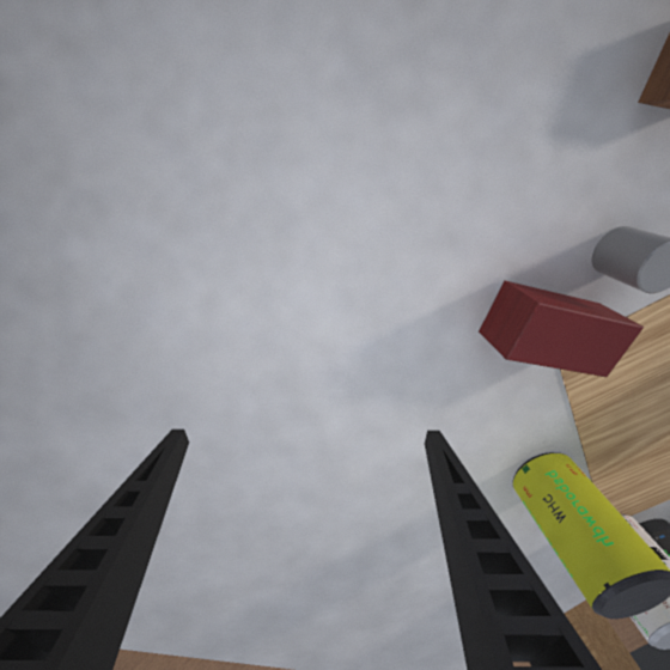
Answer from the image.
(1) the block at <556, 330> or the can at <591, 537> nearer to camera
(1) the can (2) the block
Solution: (2) the block
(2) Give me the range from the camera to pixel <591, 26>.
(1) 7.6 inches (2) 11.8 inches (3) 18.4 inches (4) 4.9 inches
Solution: (1) 7.6 inches
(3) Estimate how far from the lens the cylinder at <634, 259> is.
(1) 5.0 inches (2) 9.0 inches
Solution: (2) 9.0 inches
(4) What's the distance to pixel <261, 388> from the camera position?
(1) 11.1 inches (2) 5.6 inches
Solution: (1) 11.1 inches
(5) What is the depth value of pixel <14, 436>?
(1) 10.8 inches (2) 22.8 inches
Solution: (1) 10.8 inches
